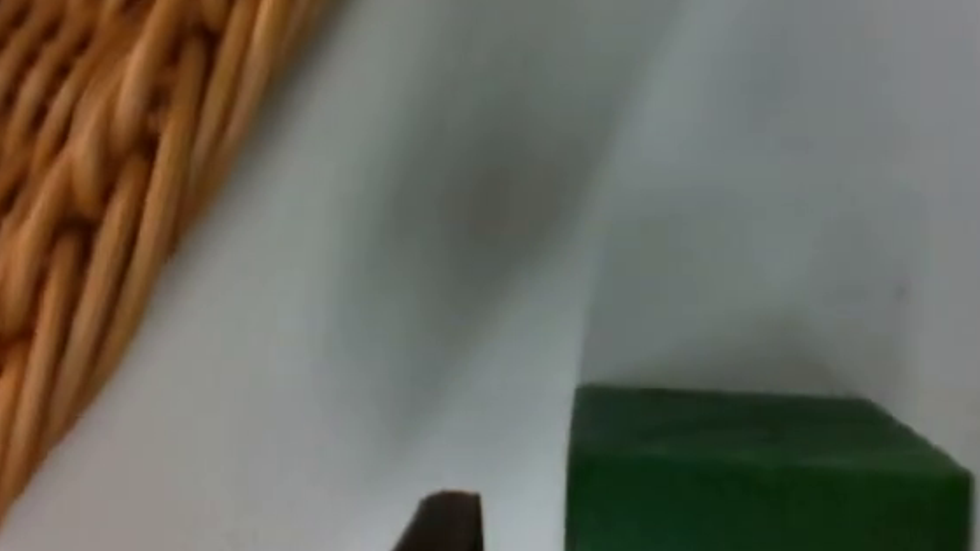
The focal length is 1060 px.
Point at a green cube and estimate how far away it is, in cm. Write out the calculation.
Location: (765, 530)
Edges: (565, 526), (971, 532)
Span in pixels = sqrt((971 - 565)^2 + (532 - 526)^2) = 406 px
True span: about 4.8 cm
Distance = focal length * true span / span in pixels = 1060 * 4.8 / 406 = 12.5 cm
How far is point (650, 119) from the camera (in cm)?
17.6
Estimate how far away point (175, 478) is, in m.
0.185
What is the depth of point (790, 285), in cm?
17.6
